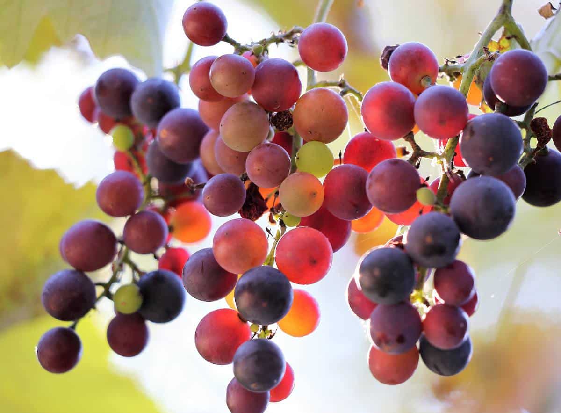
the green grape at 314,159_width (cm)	0.9
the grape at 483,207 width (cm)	1.5
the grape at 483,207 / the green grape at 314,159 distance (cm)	5.6
